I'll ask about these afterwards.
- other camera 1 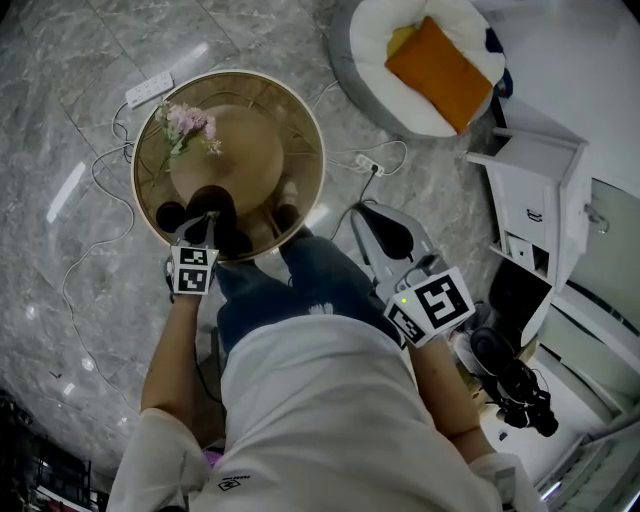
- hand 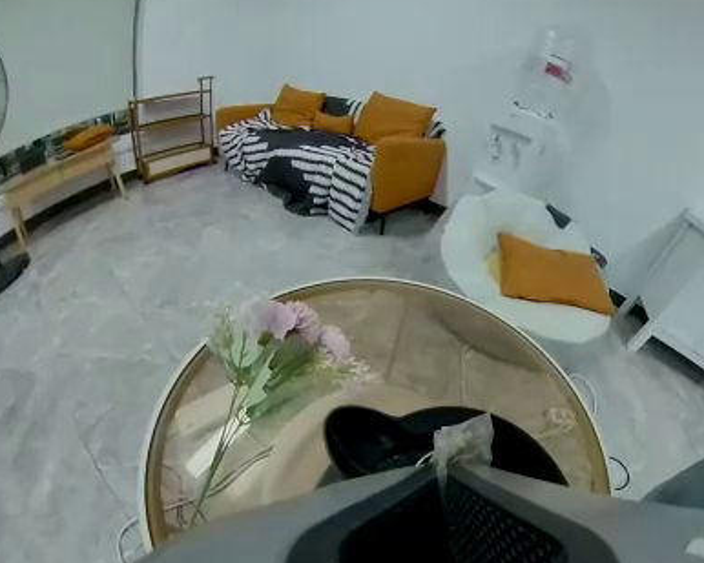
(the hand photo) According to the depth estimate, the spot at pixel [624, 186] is one thousand eighty-one millimetres from the camera.
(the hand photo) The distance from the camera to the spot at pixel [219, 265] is one thousand three hundred thirty-nine millimetres.
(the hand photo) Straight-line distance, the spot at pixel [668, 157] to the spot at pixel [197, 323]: two thousand four hundred forty-three millimetres.
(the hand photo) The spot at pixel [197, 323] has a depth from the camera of one thousand thirty-three millimetres.
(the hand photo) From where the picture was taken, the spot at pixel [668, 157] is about eight hundred forty-three millimetres away.
